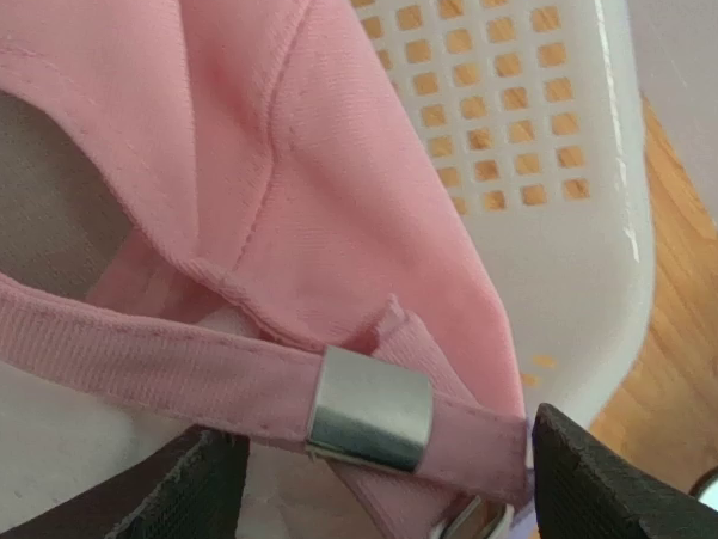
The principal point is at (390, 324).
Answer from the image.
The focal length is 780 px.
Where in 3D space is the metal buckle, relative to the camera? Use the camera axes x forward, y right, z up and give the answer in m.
(0.128, -0.003, -0.014)
